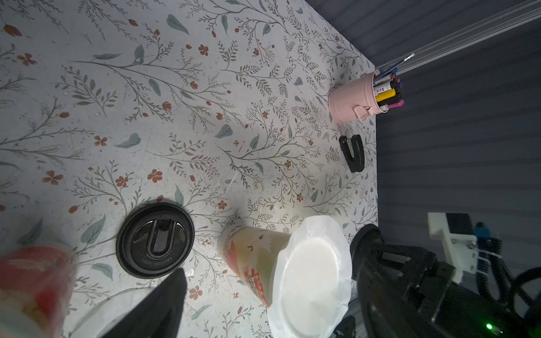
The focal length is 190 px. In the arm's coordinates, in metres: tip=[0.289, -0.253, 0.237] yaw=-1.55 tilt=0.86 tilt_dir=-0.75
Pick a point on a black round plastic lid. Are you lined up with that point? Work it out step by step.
Black round plastic lid: pixel (156, 235)
Spot straight below the gripper: (174, 224)
Gap right in the image ≈ -0.019 m
Gap up in the image ≈ -0.011 m
Image right, in the arm's axes = (cos(yaw), sin(yaw)) = (cos(-1.55), sin(-1.55)) = (0.021, -1.000)
Image up, in the arm's axes = (-sin(yaw), cos(yaw)) = (1.000, 0.021)
Move = gap right · image right + gap up · image up = -0.019 · (0.021, -1.000) + (-0.011) · (1.000, 0.021) = (-0.011, 0.019) m
New position = tip + move = (0.289, -0.253) + (-0.011, 0.019) = (0.278, -0.234) m
Length of the move = √((-0.011)² + 0.019²) = 0.022 m
Lined up (within 0.02 m)? 0.022 ≥ 0.02, so no
